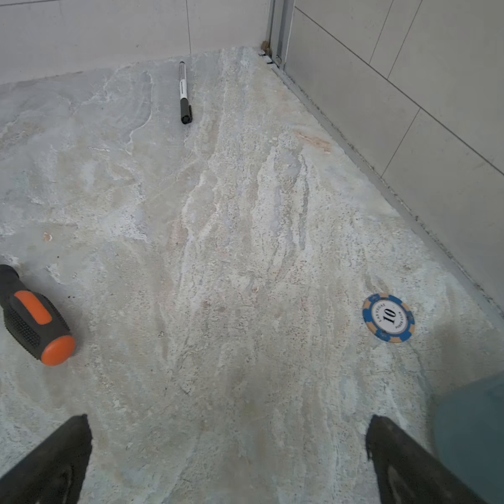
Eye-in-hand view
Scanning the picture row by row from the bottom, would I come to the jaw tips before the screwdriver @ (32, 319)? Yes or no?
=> yes
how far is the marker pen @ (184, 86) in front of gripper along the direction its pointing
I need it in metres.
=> 0.382
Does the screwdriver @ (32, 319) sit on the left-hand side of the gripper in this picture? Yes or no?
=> yes
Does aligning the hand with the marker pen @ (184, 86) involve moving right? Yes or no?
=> no
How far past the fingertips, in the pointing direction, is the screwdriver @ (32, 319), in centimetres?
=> 8.9
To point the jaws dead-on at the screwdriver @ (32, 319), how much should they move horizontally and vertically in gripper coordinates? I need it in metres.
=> left 0.135 and down 0.029
